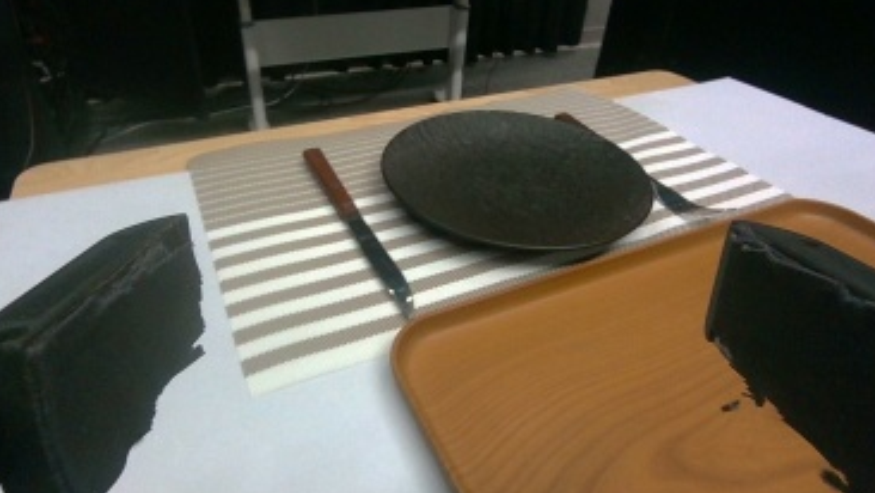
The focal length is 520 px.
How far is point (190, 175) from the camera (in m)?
0.43
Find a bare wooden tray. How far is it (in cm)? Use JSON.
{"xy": [577, 400], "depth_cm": 25.9}
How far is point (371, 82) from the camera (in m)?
2.29
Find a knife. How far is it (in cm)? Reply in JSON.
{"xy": [390, 276], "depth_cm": 33.1}
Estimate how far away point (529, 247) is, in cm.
32.9
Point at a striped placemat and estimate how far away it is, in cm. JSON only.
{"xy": [314, 314], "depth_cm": 30.6}
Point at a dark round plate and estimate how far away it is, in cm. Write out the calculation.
Location: (510, 178)
Opposite edges: (384, 167), (650, 194)
Span in the image = √((650 − 384)² + (194 − 167)²) = 267 px
Real span ≈ 20.1 cm
Depth = focal length × real span ÷ span in the image = 520 × 20.1 ÷ 267 = 39.1 cm
